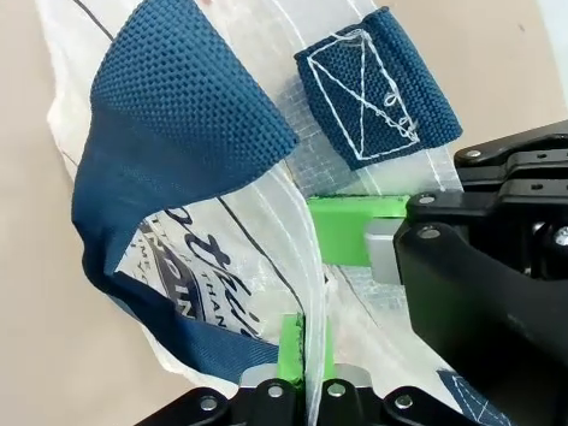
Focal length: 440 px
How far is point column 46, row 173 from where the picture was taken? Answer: 322 millimetres
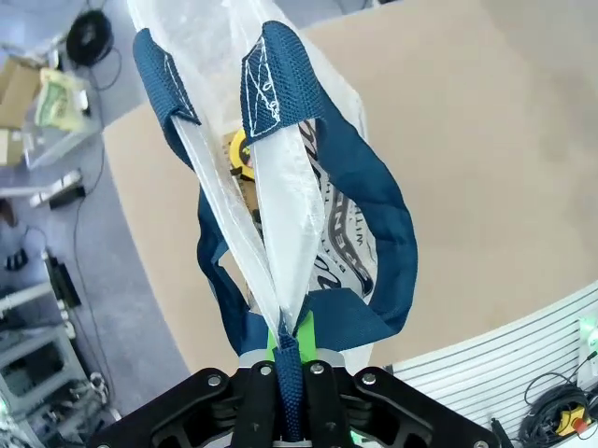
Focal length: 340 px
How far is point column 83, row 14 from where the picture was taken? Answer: 1390 millimetres
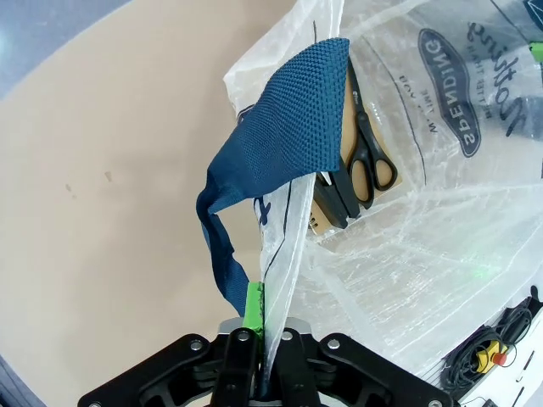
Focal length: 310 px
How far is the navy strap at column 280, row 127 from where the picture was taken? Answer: 102 millimetres
